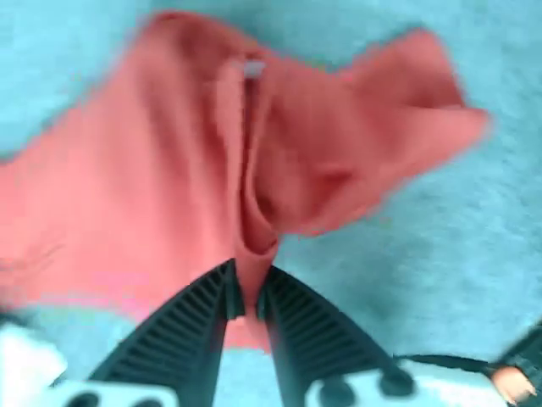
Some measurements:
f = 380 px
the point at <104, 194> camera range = 22.6 centimeters
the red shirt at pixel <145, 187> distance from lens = 20.7 centimeters
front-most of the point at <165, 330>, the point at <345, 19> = the point at <165, 330>
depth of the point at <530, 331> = 23.1 centimeters
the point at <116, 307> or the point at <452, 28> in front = the point at <452, 28>
